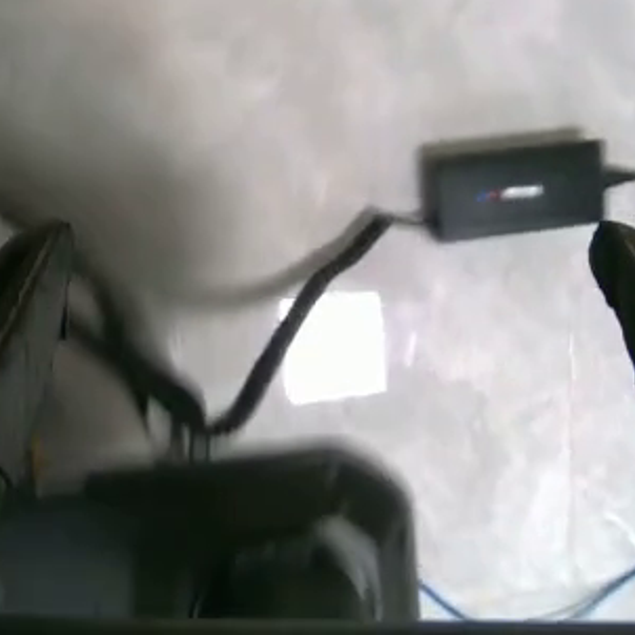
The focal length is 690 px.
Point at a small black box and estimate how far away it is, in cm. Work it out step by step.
Position in the image: (520, 183)
Opposite edges: (422, 194), (602, 176)
Size in pixels = √((602 - 422)² + (194 - 176)²) = 181 px
True size ≈ 20.9 cm
Depth = focal length · true size / size in pixels = 690 · 20.9 / 181 = 79.7 cm
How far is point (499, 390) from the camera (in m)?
0.864
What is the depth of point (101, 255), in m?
0.804
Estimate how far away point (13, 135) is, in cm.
74.8
